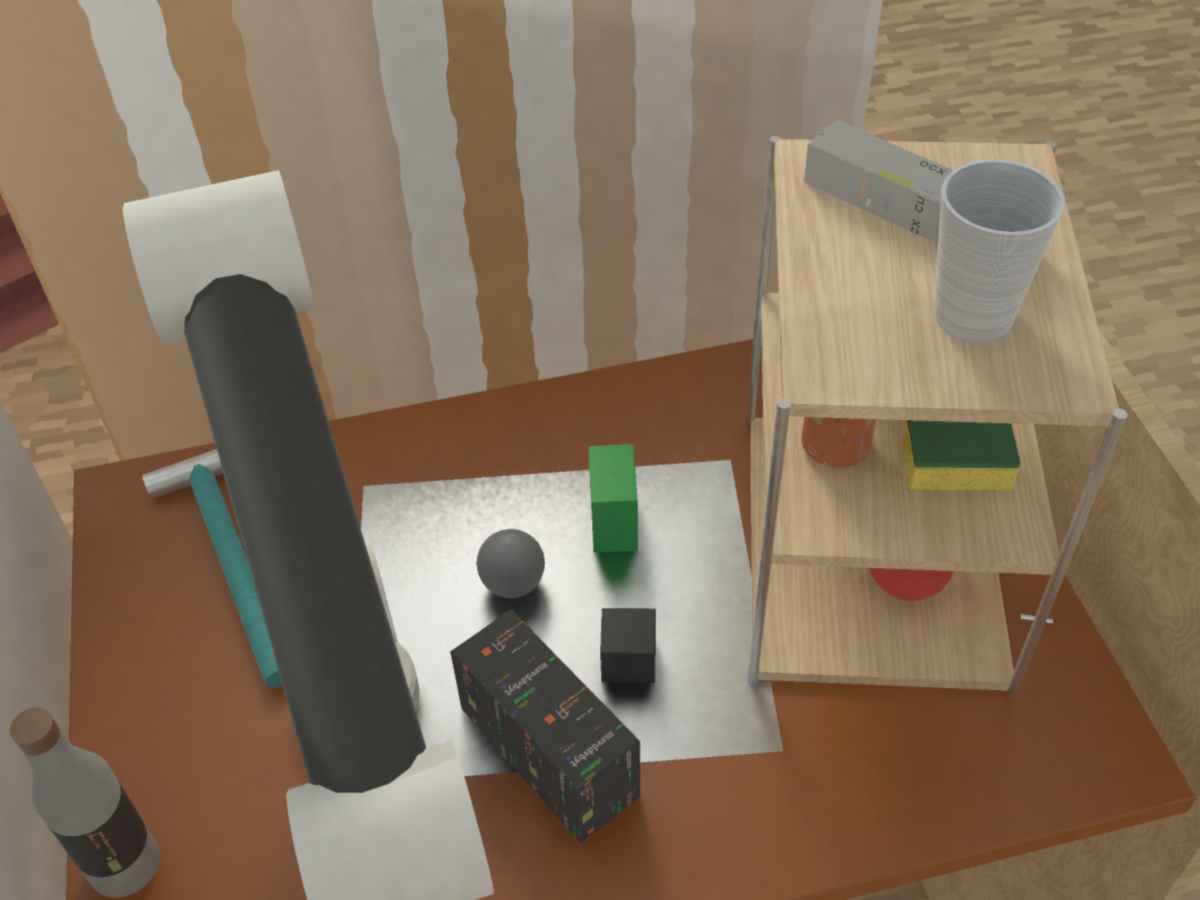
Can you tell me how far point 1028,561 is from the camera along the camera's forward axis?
1091mm

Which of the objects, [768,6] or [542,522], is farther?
[768,6]

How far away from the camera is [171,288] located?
2.578ft

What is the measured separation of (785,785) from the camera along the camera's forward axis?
1.18 metres

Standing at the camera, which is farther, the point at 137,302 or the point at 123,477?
the point at 137,302

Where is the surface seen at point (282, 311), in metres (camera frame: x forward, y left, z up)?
(0.803, 0.189, 0.083)

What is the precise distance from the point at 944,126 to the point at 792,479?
7.878ft

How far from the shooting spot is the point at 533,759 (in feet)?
3.70

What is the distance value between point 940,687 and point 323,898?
0.70 metres

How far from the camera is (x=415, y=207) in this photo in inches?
61.12

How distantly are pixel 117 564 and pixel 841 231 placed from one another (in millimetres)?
787

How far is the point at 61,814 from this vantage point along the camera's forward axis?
3.336 ft

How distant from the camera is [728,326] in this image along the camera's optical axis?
1822mm

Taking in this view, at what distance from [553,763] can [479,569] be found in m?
0.25

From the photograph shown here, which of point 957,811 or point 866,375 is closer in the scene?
point 866,375

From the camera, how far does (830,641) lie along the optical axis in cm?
125.7

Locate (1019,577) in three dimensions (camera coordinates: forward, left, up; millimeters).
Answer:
(1317, -410, -125)
